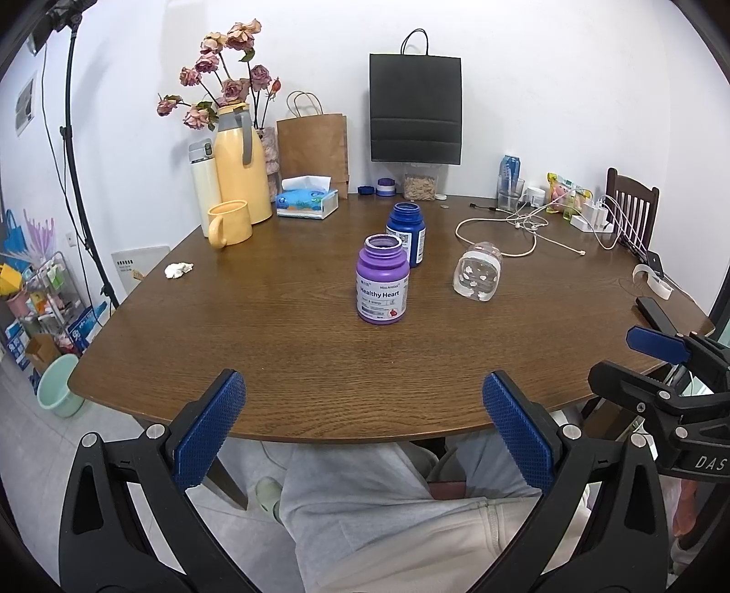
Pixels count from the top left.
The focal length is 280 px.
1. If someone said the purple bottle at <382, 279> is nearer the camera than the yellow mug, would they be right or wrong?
right
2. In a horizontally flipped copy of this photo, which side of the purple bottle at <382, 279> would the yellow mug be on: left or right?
right
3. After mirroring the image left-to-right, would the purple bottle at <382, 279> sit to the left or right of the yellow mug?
left
